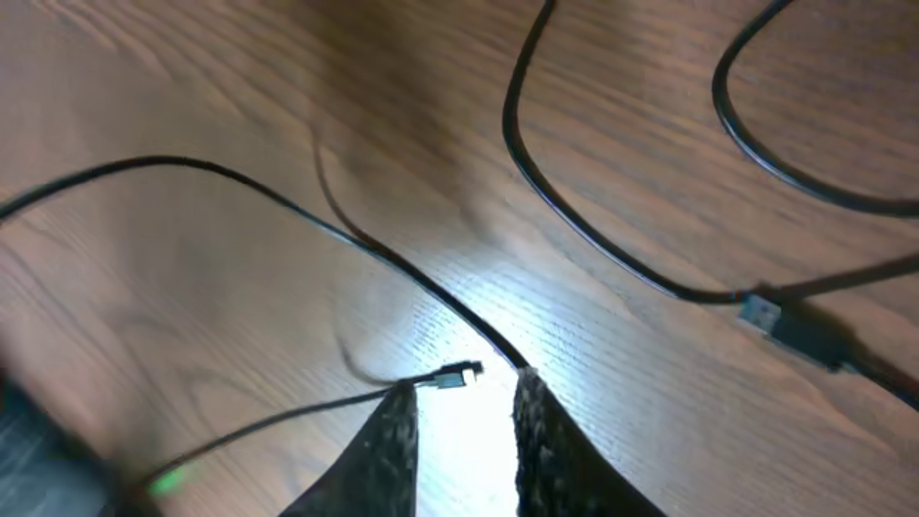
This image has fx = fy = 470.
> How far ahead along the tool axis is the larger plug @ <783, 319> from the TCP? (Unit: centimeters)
9.5 cm
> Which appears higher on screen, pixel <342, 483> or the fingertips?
the fingertips
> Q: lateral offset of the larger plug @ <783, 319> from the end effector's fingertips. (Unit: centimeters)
13.7 cm right
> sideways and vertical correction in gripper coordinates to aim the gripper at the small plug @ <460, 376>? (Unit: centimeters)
0.2 cm right and 10.1 cm down
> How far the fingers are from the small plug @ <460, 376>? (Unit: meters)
0.174 m
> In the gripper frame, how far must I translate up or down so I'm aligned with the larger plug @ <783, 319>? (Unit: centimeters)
3.4 cm down
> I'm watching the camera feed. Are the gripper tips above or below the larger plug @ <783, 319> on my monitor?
below
